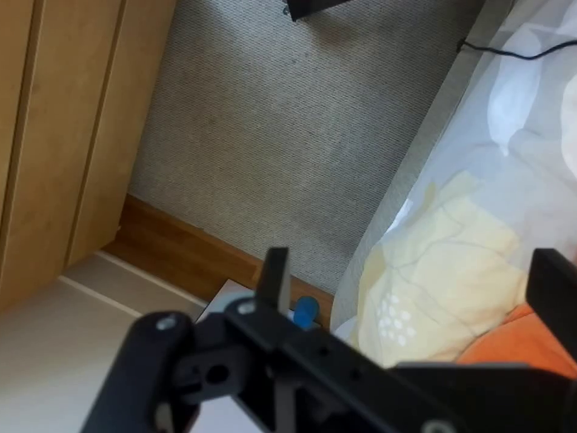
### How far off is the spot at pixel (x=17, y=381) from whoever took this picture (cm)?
Close to 105.0 cm.

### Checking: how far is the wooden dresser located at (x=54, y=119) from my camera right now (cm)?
It's about 101.4 cm away.

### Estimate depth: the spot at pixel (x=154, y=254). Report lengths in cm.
Around 152.4 cm.

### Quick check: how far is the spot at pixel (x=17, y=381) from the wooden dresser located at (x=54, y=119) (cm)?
roughly 59.2 cm

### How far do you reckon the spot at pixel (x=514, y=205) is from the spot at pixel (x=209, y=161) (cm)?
About 99.3 cm, straight-line.

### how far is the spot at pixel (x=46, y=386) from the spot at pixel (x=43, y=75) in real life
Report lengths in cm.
About 68.8 cm, straight-line.

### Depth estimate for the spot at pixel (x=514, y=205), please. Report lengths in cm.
52.3 cm, roughly.

